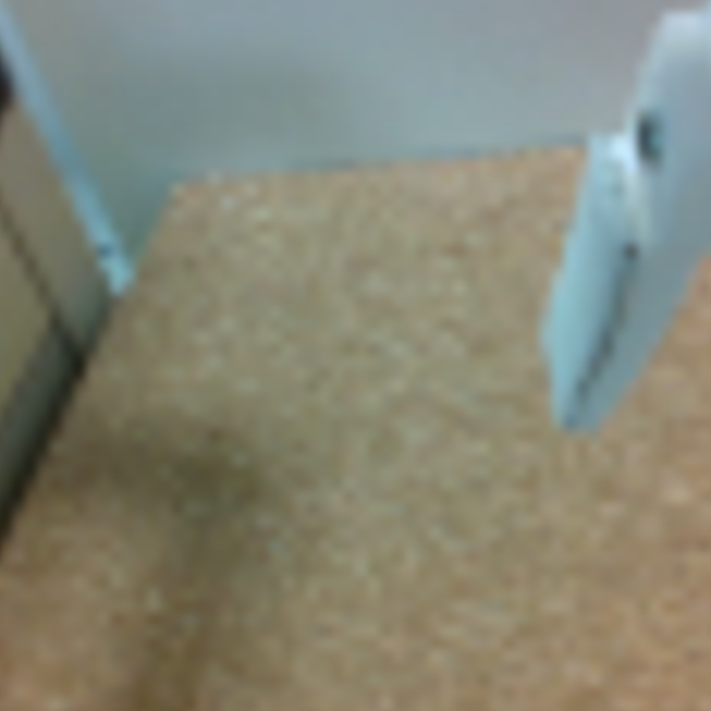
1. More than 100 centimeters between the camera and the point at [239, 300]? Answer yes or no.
no
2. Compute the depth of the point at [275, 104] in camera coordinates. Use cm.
53.4 centimeters
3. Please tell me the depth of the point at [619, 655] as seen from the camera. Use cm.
33.2 centimeters
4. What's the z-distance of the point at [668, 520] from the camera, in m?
0.360 meters
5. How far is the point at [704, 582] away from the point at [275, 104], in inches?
11.1 inches
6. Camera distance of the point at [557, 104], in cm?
51.4 centimeters
